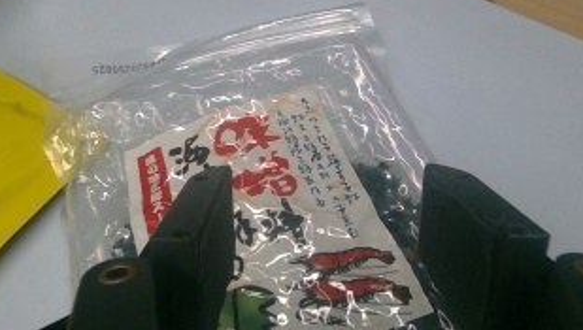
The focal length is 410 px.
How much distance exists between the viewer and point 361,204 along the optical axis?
0.574ft

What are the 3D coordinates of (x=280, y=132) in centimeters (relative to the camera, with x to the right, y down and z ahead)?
(-0.5, -1.5, 19.4)

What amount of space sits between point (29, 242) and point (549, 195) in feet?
0.84

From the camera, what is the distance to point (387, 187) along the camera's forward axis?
181mm

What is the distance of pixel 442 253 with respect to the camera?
87mm

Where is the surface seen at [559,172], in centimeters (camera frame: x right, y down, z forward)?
(13.4, 0.4, 20.4)

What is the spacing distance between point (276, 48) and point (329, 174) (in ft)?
0.29

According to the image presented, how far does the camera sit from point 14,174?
0.20 metres

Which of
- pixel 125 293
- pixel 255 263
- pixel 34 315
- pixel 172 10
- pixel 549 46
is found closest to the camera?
pixel 125 293

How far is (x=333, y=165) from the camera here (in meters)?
0.19

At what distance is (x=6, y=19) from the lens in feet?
0.93

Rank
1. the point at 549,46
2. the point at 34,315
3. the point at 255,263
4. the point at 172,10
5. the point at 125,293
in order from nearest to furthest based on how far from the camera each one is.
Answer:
the point at 125,293 < the point at 255,263 < the point at 34,315 < the point at 549,46 < the point at 172,10

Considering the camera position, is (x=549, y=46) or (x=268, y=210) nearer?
(x=268, y=210)

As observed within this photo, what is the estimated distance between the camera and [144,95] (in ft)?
0.72

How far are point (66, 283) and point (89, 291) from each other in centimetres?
15.1

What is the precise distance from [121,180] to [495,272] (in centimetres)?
18.2

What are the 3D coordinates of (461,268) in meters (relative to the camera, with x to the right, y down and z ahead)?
(0.033, 0.020, 0.080)

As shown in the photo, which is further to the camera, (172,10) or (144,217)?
(172,10)

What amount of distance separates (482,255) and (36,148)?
22.0 centimetres

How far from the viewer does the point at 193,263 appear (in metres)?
0.07

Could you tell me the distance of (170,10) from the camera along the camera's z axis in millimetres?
280

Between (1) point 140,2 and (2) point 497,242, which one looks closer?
(2) point 497,242

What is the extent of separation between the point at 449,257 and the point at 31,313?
0.18m
